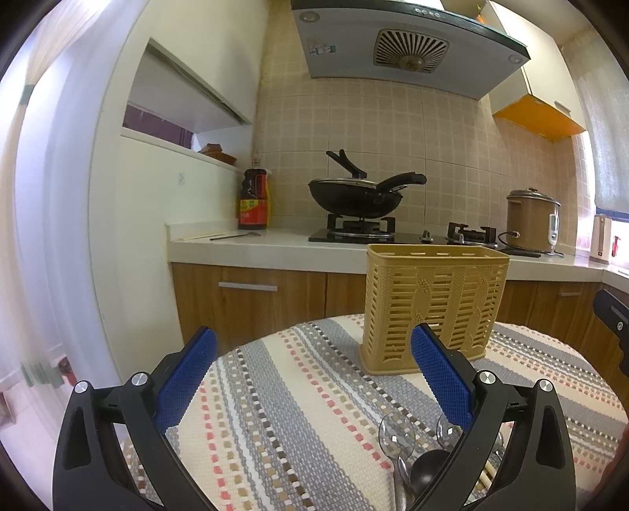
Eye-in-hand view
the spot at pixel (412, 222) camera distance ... 39.9 inches
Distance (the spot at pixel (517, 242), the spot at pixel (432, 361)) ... 39.4 inches
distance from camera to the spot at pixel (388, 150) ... 38.1 inches
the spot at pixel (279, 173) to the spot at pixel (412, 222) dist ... 25.2 inches
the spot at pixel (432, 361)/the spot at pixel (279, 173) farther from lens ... The spot at pixel (279, 173)
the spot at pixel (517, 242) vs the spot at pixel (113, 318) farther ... The spot at pixel (517, 242)
